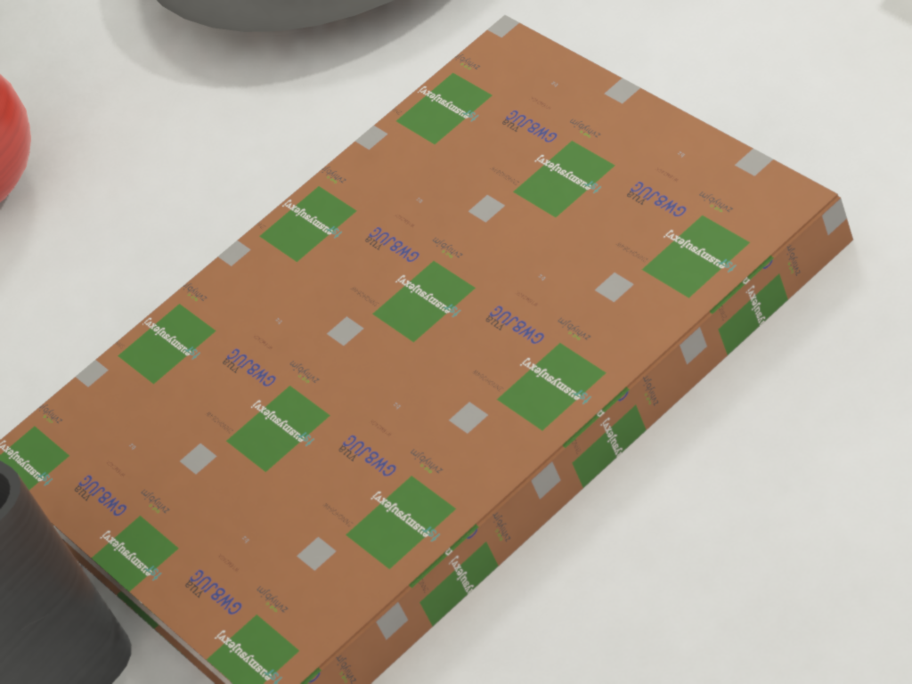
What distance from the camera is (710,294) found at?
815 mm

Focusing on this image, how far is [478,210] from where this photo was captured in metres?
0.87

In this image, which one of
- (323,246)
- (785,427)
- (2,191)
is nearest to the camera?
(785,427)

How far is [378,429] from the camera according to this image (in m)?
0.82

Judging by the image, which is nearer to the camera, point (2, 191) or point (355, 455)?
point (355, 455)

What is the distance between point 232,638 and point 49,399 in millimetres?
131

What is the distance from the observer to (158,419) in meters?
0.85

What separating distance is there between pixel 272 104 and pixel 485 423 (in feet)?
0.69

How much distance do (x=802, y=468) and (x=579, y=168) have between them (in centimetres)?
13.8

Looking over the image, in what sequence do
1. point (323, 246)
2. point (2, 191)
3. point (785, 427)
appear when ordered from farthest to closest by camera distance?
point (2, 191) > point (323, 246) > point (785, 427)

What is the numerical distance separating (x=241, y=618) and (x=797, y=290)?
0.650 feet

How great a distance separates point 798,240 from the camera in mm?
822

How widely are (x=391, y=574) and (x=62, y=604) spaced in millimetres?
96

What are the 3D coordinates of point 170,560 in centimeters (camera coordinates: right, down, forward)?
(-8.6, 6.5, 81.2)

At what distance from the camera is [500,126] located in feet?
2.94

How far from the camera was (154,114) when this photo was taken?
0.99m

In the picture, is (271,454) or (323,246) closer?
(271,454)

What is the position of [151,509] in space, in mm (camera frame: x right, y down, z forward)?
(-93, 51, 828)

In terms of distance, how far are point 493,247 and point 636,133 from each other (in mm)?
61

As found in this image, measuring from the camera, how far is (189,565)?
31.82 inches

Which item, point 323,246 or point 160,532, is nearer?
point 160,532

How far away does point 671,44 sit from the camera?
926 mm

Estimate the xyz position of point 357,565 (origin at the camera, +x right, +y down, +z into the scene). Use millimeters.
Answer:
(-29, 65, 788)
